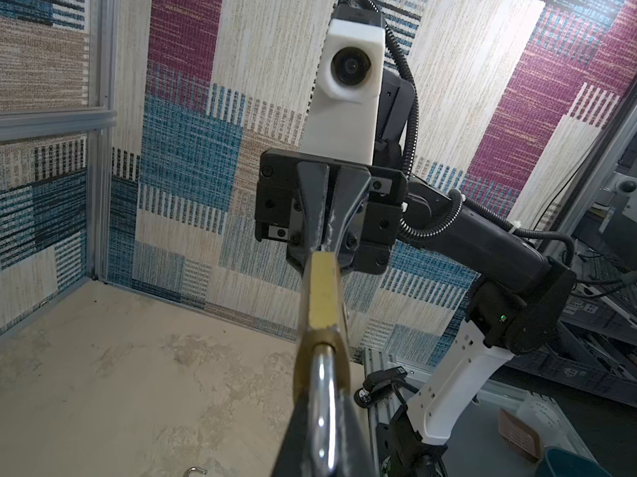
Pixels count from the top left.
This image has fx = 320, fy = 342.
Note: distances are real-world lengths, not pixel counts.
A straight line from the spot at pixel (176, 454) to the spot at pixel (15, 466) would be 20.1 centimeters long.
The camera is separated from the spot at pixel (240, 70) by 62.8 centimeters.
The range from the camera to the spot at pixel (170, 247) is 80.3 centimeters.
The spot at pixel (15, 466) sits 44.9 centimeters from the camera.
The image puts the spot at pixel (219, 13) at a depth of 59.5 centimeters.
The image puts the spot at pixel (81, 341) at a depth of 63.8 centimeters.
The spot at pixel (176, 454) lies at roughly 52.0 centimeters from the camera.
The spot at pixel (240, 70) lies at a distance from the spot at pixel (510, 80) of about 52.7 centimeters.
